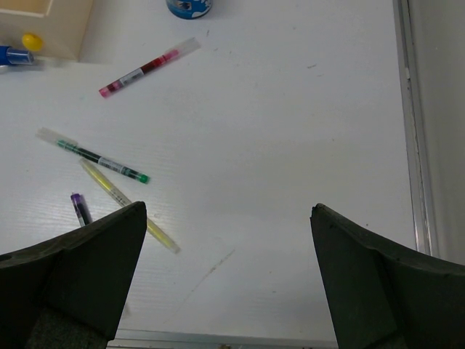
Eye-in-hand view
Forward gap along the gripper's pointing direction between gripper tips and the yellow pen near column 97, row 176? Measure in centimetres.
Approximately 12.5 centimetres.
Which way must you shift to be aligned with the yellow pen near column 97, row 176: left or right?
It's left for the yellow pen near column 97, row 176.
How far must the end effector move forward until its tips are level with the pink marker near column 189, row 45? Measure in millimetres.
293 millimetres along the approach axis.
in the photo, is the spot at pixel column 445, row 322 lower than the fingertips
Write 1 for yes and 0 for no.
1.
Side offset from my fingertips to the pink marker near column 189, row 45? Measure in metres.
Around 0.062 metres to the left.
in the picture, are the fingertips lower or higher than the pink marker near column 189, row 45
In the picture, the fingertips appear lower than the pink marker near column 189, row 45.
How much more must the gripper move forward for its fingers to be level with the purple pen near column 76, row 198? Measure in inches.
It's 3.9 inches.
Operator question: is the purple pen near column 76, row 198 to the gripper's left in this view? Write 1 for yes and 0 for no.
1
